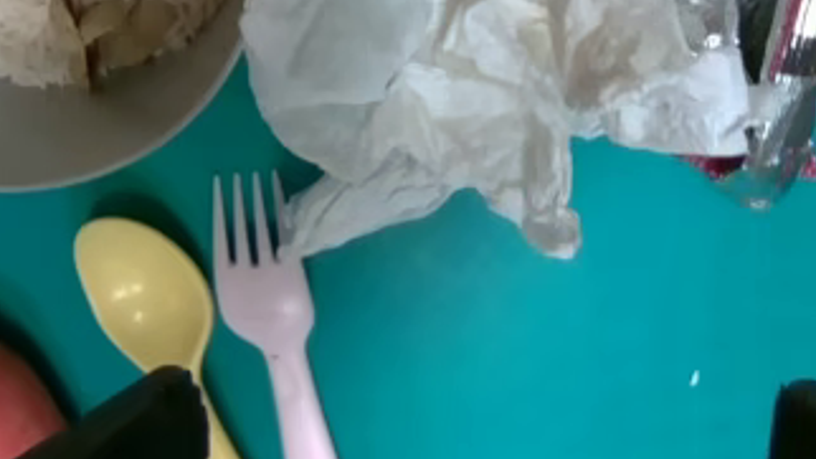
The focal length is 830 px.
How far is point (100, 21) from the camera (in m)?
0.185
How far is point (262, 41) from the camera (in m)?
0.155
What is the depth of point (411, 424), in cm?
26.4
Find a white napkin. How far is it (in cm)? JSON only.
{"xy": [462, 29], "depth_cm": 18.1}
